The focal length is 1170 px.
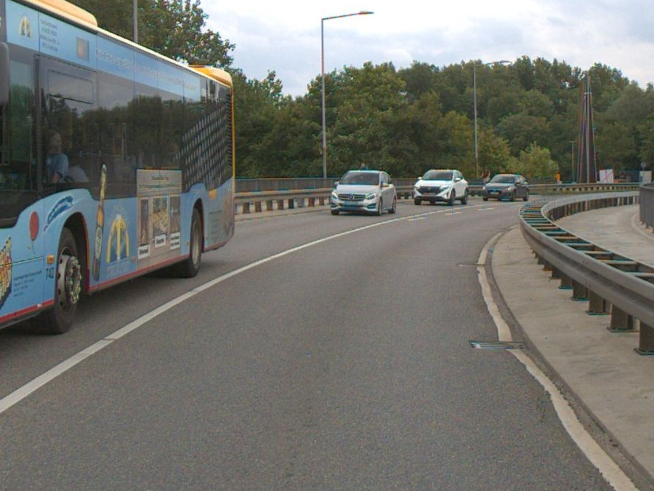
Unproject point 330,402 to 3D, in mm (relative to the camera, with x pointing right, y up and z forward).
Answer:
(23, -990, 7870)

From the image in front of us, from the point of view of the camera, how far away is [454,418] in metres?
7.58

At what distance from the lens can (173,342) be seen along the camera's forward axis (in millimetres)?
10584

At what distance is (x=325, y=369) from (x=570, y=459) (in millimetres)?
3176

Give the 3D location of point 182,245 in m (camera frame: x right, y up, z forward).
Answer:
(-1.92, 0.01, 15.64)

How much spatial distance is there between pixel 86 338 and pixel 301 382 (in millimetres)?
2705

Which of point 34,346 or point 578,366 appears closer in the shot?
point 578,366

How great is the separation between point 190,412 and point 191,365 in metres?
1.74

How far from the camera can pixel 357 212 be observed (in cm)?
4170

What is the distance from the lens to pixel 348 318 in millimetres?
12368

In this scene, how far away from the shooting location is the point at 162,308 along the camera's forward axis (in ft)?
42.3

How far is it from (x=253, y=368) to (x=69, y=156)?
333cm

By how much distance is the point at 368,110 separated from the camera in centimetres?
7941

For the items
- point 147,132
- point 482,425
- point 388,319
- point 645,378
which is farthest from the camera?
point 147,132

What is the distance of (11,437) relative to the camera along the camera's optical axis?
6.58 m

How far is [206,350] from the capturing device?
10005mm

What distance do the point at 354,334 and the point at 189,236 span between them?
17.7 feet

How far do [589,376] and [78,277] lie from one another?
510cm

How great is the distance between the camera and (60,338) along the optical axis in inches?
415

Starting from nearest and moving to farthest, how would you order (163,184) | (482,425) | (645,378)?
(482,425)
(645,378)
(163,184)

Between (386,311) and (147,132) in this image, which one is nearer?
(386,311)

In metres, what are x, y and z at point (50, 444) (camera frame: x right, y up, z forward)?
(-1.50, -1.03, 6.46)
